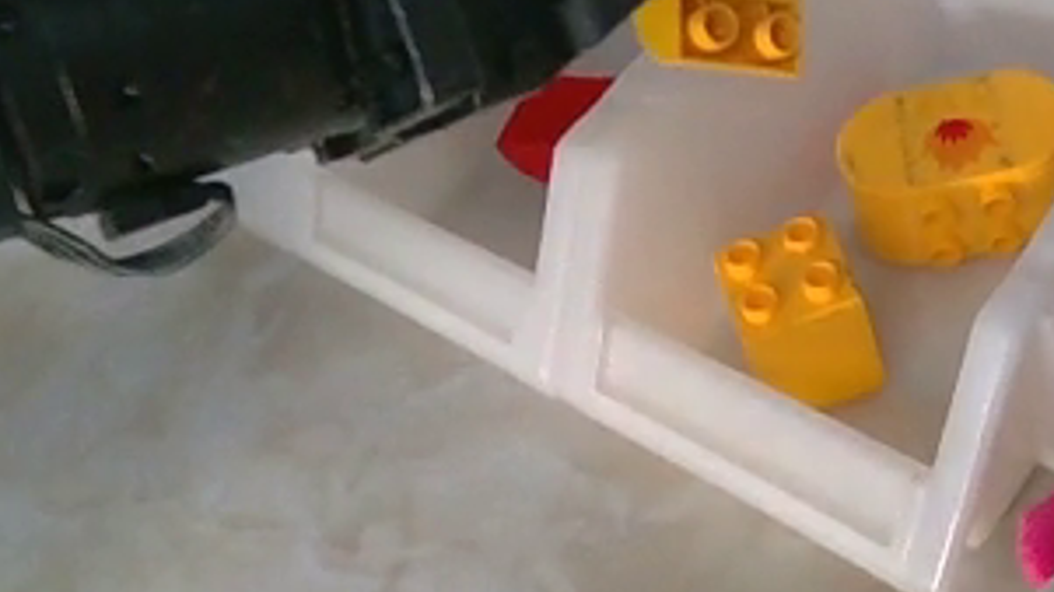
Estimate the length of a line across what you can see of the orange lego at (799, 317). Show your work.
Physical size ≈ 3.0 cm
Opposite edges: (741, 337), (858, 298)
Apparent size = √((858 − 741)² + (337 − 298)²) = 123 px
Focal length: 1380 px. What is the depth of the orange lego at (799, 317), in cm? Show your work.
Distance = focal length × physical size / apparent size = 1380 × 3.0 / 123 = 33.7 cm
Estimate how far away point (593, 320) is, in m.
0.346
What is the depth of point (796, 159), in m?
0.390
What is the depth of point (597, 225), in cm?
34.0
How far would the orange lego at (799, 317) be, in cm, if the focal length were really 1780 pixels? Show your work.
Distance = focal length × physical size / apparent size = 1780 × 3.0 / 123 = 43.4 cm
